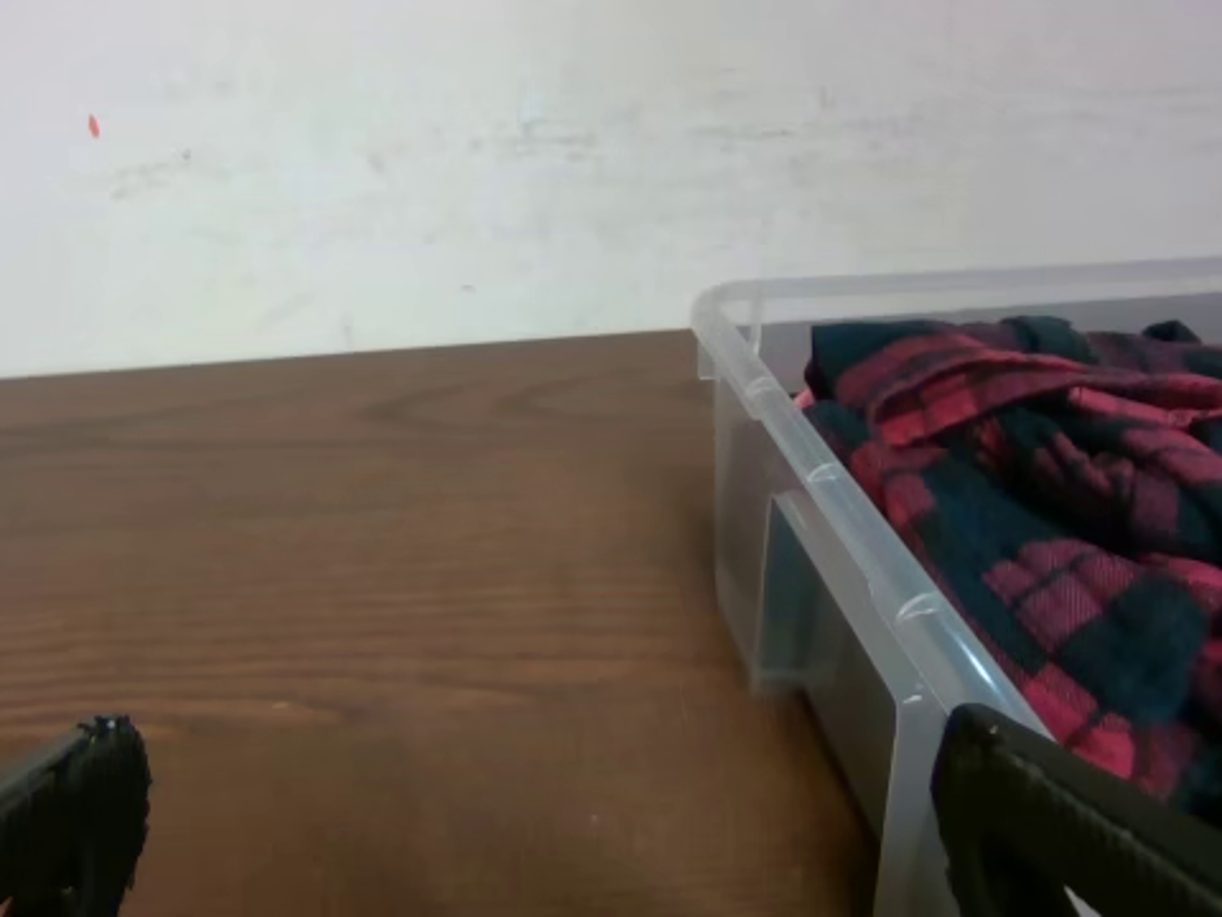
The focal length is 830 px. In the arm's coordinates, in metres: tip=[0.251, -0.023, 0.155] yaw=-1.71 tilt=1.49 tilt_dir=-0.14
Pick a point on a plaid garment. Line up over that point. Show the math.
Plaid garment: pixel (1052, 510)
Spot straight below the gripper: below the image
Error right in the image: about 0.134 m
Error up in the image: about 0.109 m
Image right, in the arm's axes = (cos(yaw), sin(yaw)) = (cos(-1.71), sin(-1.71)) = (-0.139, -0.990)
Image up, in the arm's axes = (-sin(yaw), cos(yaw)) = (0.990, -0.139)
Move = error right * image right + error up * image up = 0.134 * (-0.139, -0.990) + 0.109 * (0.990, -0.139) = (0.089, -0.148) m
Goal = tip + move = (0.251, -0.023) + (0.089, -0.148) = (0.340, -0.171) m
Length of the move = sqrt(0.089^2 + (-0.148)^2) = 0.173 m
Already lined up (within 0.02 m)? 0.173 >= 0.02, so no
